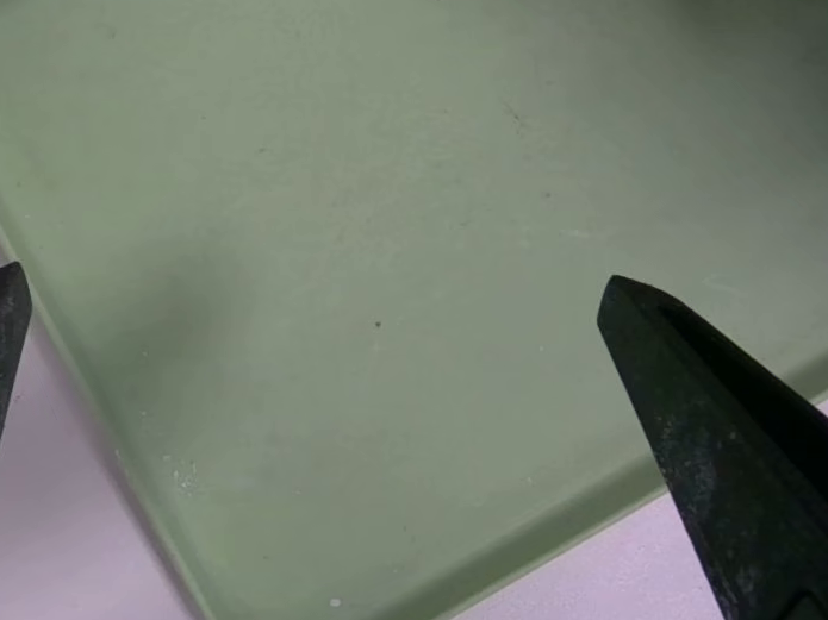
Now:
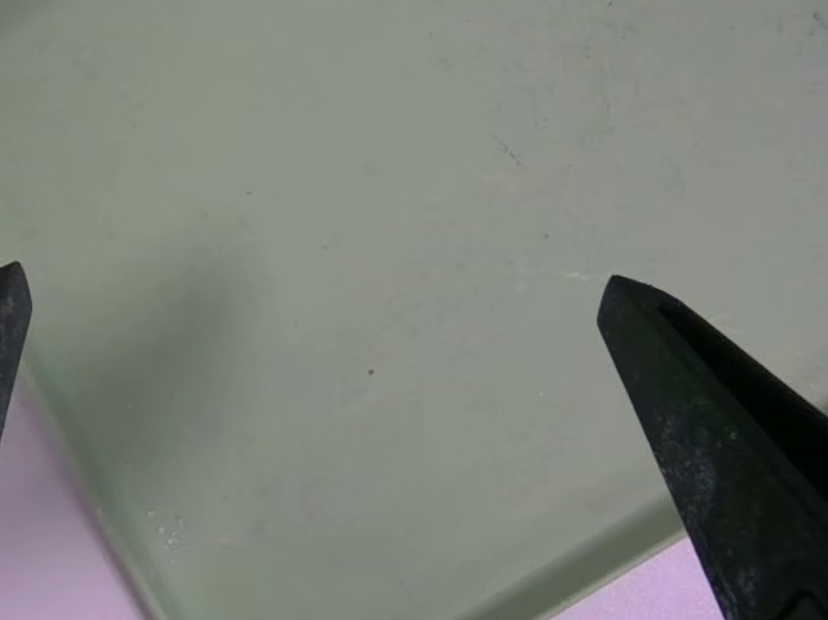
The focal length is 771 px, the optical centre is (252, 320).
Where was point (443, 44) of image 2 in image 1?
[451, 12]
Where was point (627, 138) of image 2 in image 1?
[626, 104]
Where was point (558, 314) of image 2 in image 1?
[558, 272]
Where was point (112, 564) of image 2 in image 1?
[129, 507]
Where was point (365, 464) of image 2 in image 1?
[373, 413]
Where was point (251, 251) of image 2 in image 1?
[266, 208]
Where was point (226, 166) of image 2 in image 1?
[243, 125]
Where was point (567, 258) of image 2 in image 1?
[568, 219]
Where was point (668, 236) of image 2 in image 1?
[665, 198]
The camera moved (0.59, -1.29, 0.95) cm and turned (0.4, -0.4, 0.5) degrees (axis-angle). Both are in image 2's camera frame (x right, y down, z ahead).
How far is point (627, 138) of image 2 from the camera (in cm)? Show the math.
Match in image 1: (626, 104)
Lens distortion: small
Without the rotation = (626, 104) rotated by (-0.4, 0.4, -0.5) degrees = (630, 106)
Parallax in y = 106 − 138 = -32 px
Pixels from centre = 106 − 320 = -214 px
Depth = (focal length × move down − pixels from centre × move ahead) / parallax = (771 × (-1.29) − (-214) × 0.95) / (-32) = (-994.59 − (-203.3)) / (-32) = -791.29 / (-32) = 24.7 cm
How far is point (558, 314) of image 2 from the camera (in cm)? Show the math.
Match in image 1: (558, 272)
Lens distortion: small
Without the rotation = (558, 272) rotated by (-0.4, 0.4, -0.5) degrees = (564, 275)
Parallax in y = 275 − 314 = -39 px
Pixels from centre = 275 − 320 = -45 px
Depth = (focal length × move down − pixels from centre × move ahead) / parallax = (771 × (-1.29) − (-45) × 0.95) / (-39) = (-994.59 − (-42.75)) / (-39) = -951.84 / (-39) = 24.4 cm
